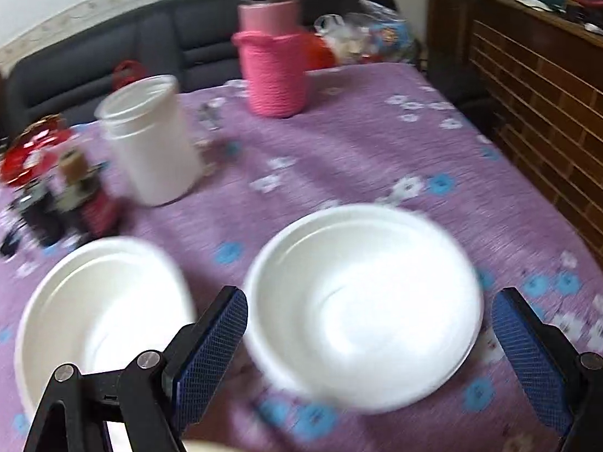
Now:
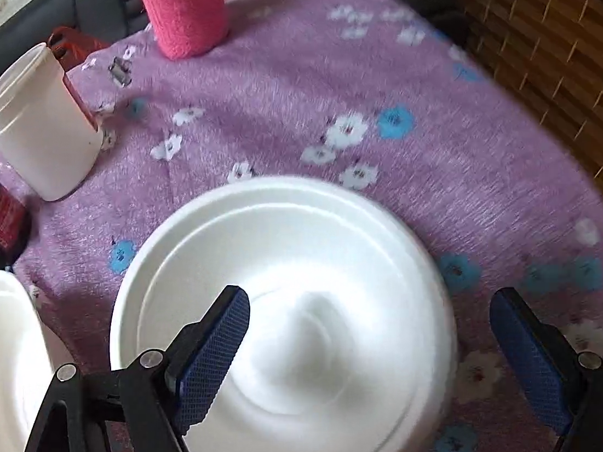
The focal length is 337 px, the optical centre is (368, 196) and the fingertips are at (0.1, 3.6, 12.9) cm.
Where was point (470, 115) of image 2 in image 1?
[492, 182]
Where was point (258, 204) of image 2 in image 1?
[354, 220]
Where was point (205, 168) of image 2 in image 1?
[301, 201]
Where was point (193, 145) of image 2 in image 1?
[287, 185]
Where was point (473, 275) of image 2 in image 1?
[489, 281]
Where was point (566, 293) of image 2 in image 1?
[552, 295]
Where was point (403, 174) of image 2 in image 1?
[446, 217]
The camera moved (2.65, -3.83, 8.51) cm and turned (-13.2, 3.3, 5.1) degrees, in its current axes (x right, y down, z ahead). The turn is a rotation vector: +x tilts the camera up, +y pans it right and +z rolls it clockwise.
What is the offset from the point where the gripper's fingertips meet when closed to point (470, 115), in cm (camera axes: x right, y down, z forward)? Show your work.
Same point in image 1: (492, 182)
Lens distortion: too large to triangulate
Estimated depth ≈ 20.9 cm
Right of the camera ≈ 6.7 cm
Down from the camera ≈ -5.3 cm
From the fingertips = (right, down, depth) - fingertips = (6.7, -5.3, 20.9) - (0.1, 3.6, 12.9) = (6.6, -8.9, 8.0) cm
Between the fingers? no
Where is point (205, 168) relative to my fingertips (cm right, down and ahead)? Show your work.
Same point in image 1: (301, 201)
Lens distortion: too large to triangulate
Estimated depth ≈ 19.9 cm
Right of the camera ≈ -10.5 cm
Down from the camera ≈ -1.8 cm
From the fingertips = (right, down, depth) - fingertips = (-10.5, -1.8, 19.9) - (0.1, 3.6, 12.9) = (-10.6, -5.4, 7.0) cm
Between the fingers? no
